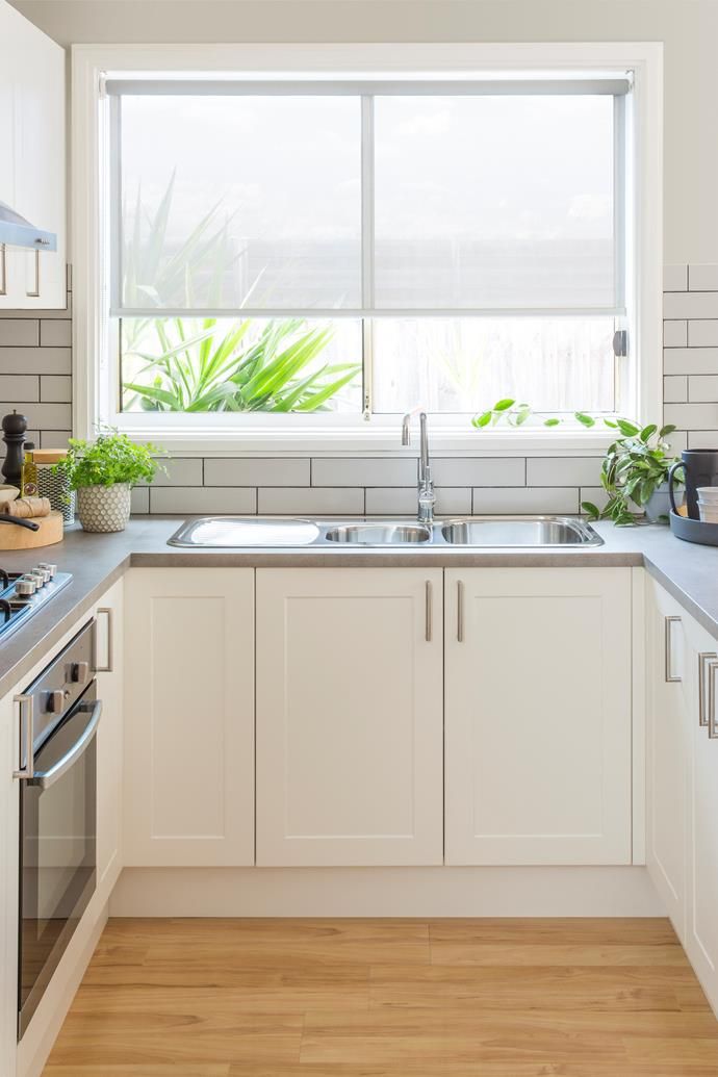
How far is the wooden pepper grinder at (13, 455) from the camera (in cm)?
289.3
